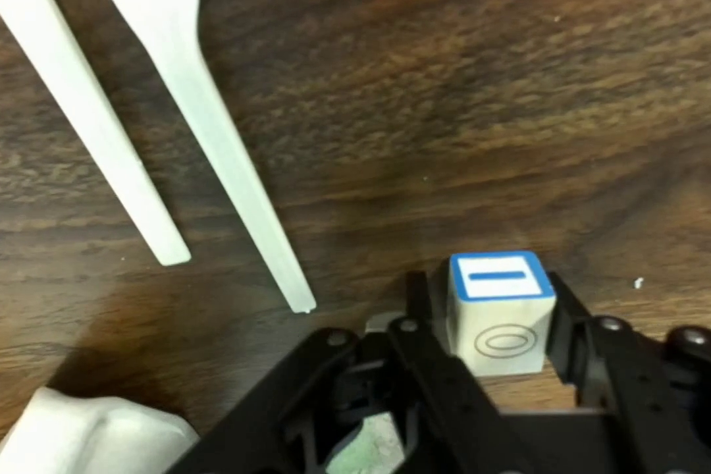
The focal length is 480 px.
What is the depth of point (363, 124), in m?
0.142
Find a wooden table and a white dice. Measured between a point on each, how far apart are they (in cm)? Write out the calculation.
Wooden table: pixel (684, 164), depth ≈ 15.5 cm
White dice: pixel (501, 336), depth ≈ 15.0 cm
Difference across the image ≈ 8.0 cm
Depth difference = 15.5 - 15.0 = 0.5 cm
Distance = √(difference across the image² + depth difference²) = √(8.0² + 0.5²) = 8.0 cm
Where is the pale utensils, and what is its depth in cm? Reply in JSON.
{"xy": [225, 151], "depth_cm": 13.7}
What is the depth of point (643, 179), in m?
0.156
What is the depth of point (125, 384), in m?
0.189
